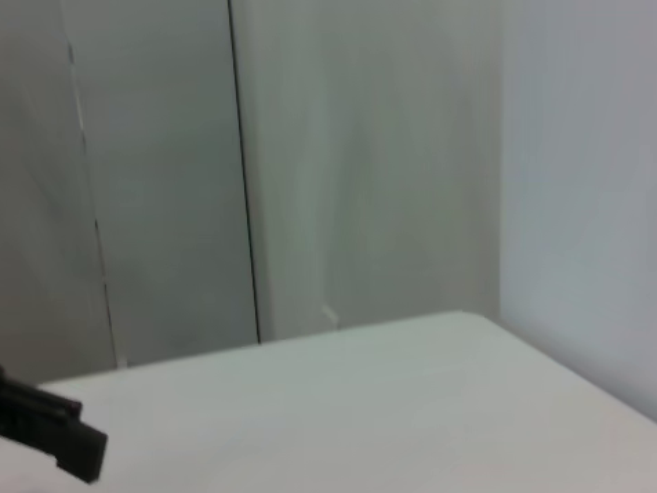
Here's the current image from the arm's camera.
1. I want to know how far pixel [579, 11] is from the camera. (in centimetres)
64.1 cm.
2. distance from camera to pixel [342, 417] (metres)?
0.621 m from the camera.
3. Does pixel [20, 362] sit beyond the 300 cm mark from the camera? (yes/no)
no
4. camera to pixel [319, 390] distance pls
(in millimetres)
Looks like 665 mm.
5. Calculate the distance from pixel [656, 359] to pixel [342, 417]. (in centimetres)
approx 23.3 cm
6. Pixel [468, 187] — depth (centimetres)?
About 89.0 cm from the camera.
